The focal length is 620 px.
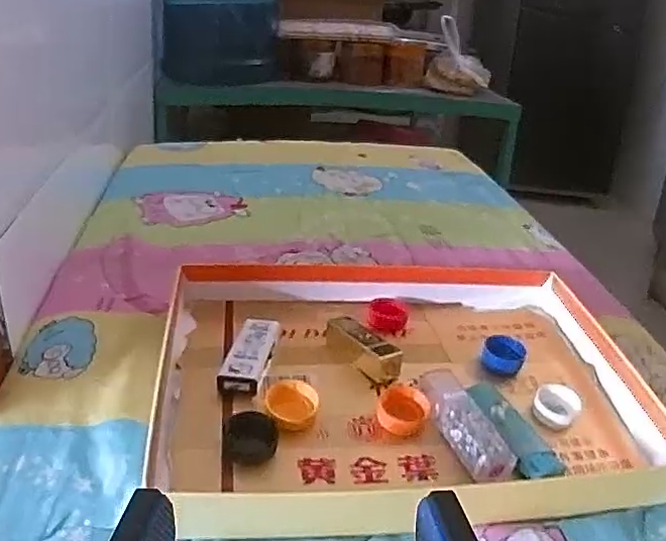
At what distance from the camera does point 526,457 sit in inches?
12.77

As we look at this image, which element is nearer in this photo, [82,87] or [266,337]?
[266,337]

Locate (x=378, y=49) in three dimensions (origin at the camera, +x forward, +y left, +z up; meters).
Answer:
(1.355, -0.107, 0.502)

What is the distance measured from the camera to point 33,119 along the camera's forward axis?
1.450 ft

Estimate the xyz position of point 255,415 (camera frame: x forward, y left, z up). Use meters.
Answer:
(0.333, 0.042, -0.079)

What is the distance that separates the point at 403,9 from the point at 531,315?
2133 millimetres

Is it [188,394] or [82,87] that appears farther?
[82,87]

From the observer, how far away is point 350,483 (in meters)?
0.310

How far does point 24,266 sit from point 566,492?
0.393 meters

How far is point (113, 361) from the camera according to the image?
0.389 metres

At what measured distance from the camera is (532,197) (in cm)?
247.8

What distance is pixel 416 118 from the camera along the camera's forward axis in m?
2.167

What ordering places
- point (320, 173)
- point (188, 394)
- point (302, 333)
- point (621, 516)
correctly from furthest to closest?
point (320, 173), point (302, 333), point (188, 394), point (621, 516)

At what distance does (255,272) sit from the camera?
461 mm

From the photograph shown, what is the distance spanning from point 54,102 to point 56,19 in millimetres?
78

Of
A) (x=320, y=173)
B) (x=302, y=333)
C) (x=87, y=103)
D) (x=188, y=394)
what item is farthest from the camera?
(x=320, y=173)

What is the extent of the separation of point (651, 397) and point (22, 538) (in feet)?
1.212

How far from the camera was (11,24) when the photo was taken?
0.378 m

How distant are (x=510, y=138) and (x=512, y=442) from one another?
46.33 inches

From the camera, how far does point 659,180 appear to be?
2.338m

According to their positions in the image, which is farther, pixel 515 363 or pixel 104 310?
pixel 104 310

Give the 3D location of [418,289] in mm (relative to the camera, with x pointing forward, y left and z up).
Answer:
(482, -66, -14)

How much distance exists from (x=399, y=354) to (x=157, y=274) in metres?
0.229
